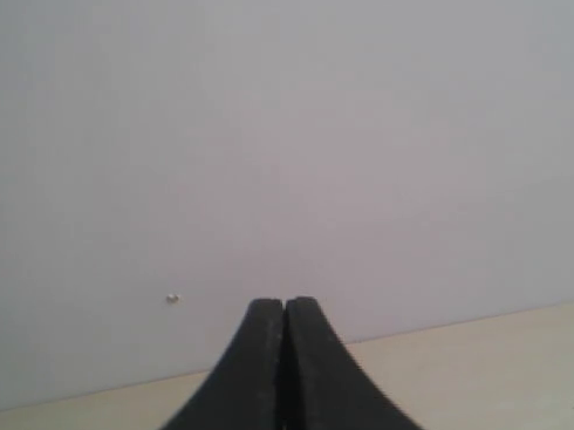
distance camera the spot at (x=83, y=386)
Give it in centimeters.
roughly 89.4 centimeters
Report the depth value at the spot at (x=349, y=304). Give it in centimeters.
roughly 78.3 centimeters
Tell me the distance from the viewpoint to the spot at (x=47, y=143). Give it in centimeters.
roughly 73.9 centimeters
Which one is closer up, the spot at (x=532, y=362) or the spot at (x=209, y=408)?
the spot at (x=209, y=408)
